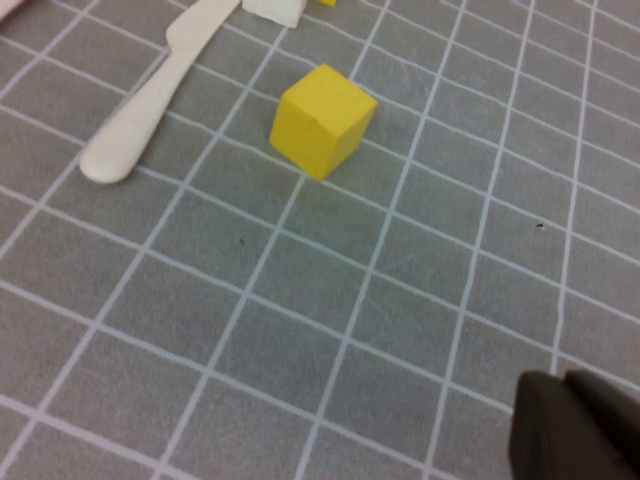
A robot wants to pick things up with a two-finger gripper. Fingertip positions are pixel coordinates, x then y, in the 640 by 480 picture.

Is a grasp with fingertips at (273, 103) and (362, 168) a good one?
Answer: Yes

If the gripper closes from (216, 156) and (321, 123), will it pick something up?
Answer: No

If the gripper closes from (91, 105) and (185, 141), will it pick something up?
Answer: Yes

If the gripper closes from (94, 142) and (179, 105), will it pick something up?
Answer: No

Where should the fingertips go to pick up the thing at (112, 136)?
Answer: [[99, 104], [181, 137]]

